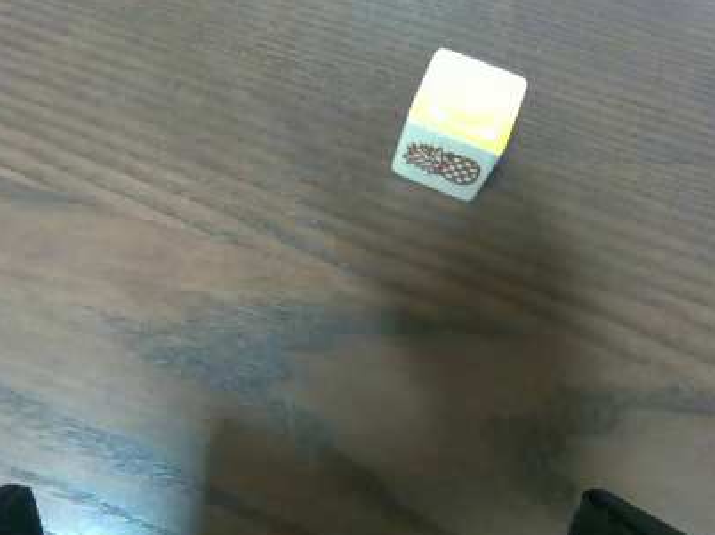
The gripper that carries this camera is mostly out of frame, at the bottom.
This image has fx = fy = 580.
[request] side-to-side offset of the plain pale cube at (470, 93) from fingertips
I need it in mm.
[reply] 51 millimeters to the right
[request] To line the tool tip up with the plain pale cube at (470, 93), do you move up or down in the image?
[reply] Up
[request] What distance along the pointing axis separates the jaws from the plain pale cube at (470, 93)? I need it in mm.
[reply] 112 millimeters
